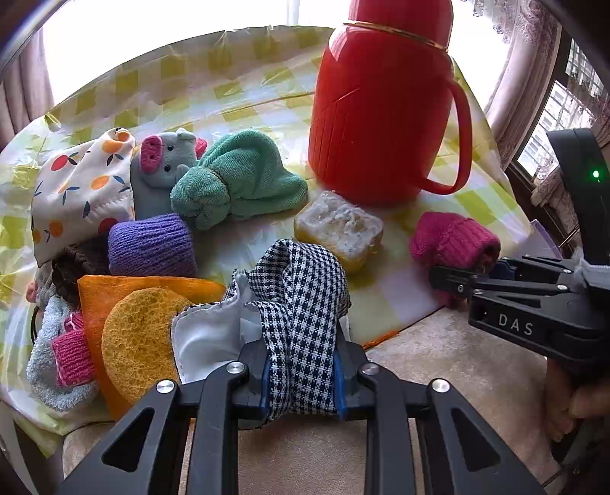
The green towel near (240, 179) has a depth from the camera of 175 millimetres.
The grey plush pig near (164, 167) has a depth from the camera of 174 millimetres.
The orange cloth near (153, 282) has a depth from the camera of 124 millimetres.
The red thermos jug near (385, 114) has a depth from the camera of 141 millimetres.
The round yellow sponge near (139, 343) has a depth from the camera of 102 millimetres.
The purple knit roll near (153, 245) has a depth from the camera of 132 millimetres.
